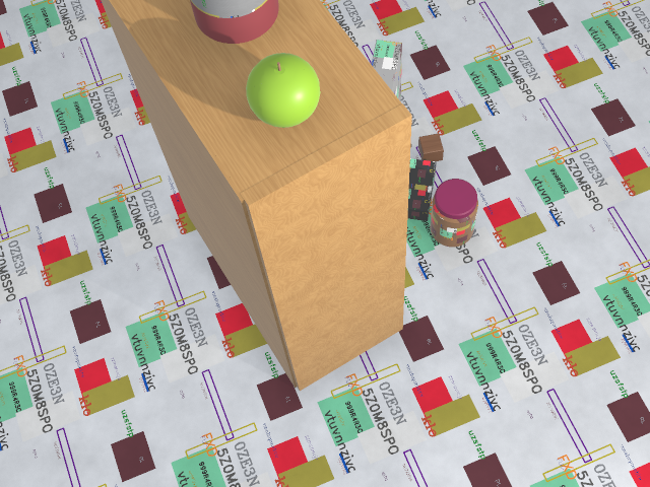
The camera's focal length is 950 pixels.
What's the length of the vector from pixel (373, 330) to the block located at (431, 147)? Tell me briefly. Straight line: 0.34 m.
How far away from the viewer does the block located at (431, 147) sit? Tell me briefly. Estimated at 1.53 m.
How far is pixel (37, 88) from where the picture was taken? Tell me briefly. Approximately 1.67 m.
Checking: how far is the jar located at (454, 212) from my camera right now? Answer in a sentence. Its depth is about 1.39 m.
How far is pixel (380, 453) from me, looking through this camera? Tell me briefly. Depth: 1.35 m.
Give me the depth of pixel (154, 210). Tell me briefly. 1.55 m or so.
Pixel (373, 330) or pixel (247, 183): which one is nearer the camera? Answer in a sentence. The closer one is pixel (247, 183).
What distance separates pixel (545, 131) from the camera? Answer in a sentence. That's 1.57 m.
